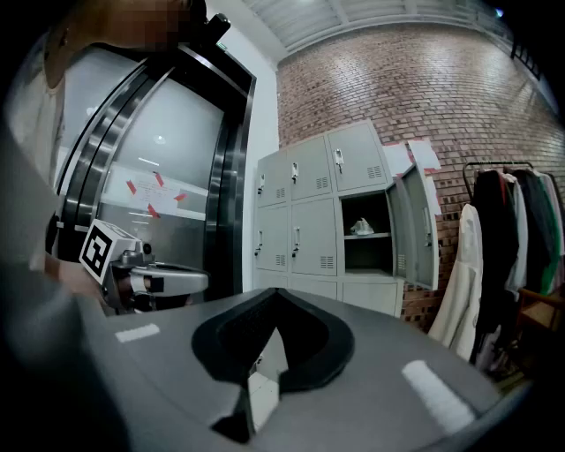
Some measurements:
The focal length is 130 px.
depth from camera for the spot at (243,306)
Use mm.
It's 70 mm away.
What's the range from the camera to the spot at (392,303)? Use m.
0.464 m, roughly.
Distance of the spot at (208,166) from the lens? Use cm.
About 95.0 cm from the camera.
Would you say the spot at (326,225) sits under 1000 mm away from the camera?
yes
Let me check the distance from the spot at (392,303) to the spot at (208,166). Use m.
About 1.472 m.
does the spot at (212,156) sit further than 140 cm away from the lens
no
